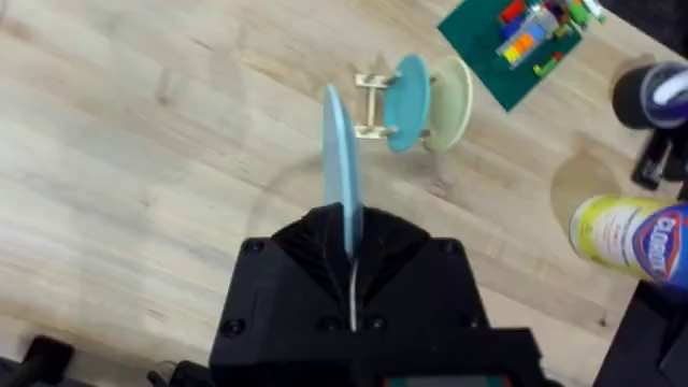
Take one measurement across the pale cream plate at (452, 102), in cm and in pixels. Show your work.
Real size: about 10.9 cm
Opposite edges: (445, 151), (454, 57)
Size in pixels = sqrt((454 - 445)^2 + (151 - 57)^2) = 94 px
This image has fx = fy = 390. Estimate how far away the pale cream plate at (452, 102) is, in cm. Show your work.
Distance from the camera = focal length * real size / size in pixels = 390 * 10.9 / 94 = 45.2 cm
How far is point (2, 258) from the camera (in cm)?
47.1
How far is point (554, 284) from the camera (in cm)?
59.4
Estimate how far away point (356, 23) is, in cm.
52.1
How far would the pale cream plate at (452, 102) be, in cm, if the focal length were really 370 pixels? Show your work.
Distance from the camera = focal length * real size / size in pixels = 370 * 10.9 / 94 = 42.9 cm
